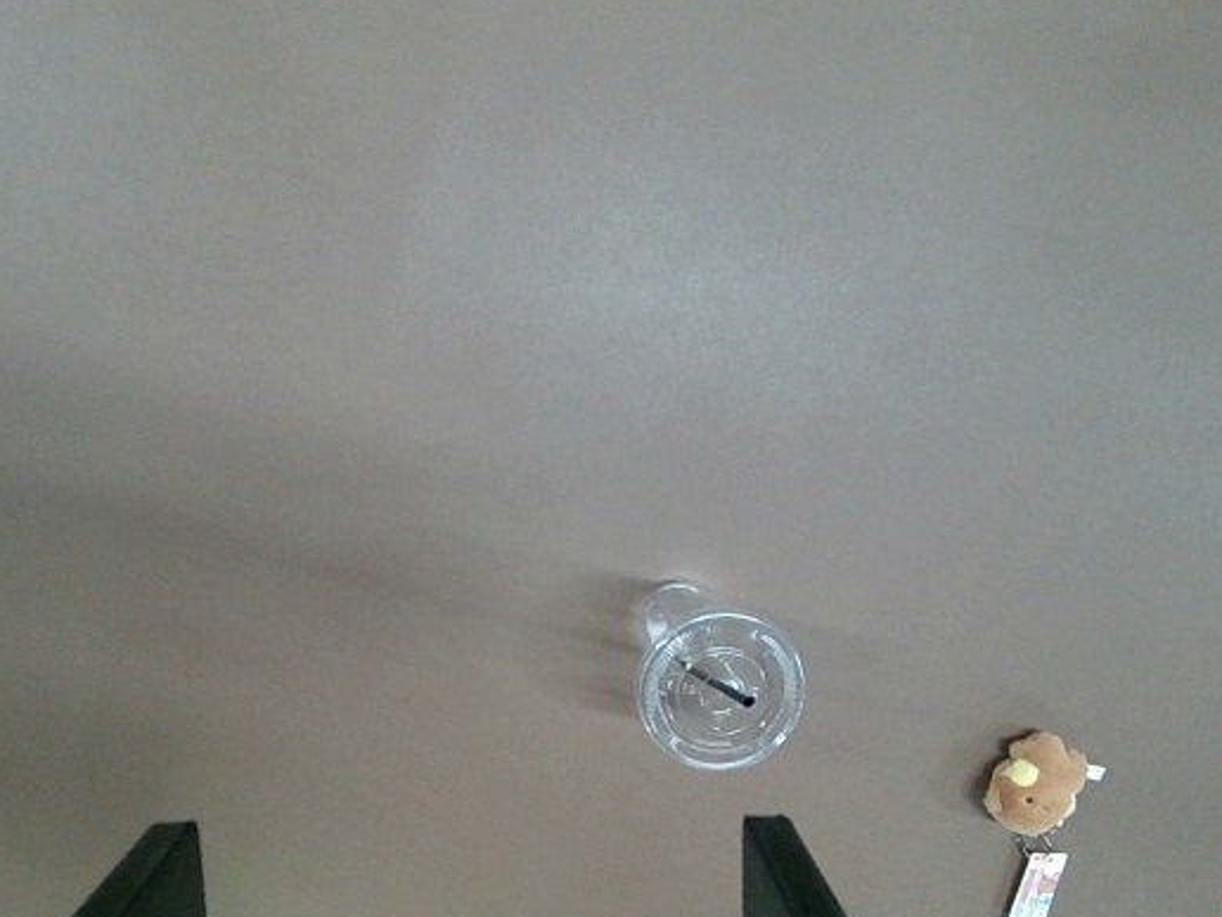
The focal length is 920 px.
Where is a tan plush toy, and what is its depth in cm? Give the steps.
Pixel: (1031, 794)
Opposite edges: (1008, 828), (1063, 745)
Span in pixels = sqrt((1063 - 1008)^2 + (828 - 745)^2) = 100 px
Physical span: about 7.5 cm
Distance from the camera = focal length * physical span / span in pixels = 920 * 7.5 / 100 = 69.0 cm
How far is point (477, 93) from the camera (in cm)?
60.8
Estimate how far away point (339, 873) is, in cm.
70.2
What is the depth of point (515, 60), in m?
0.604
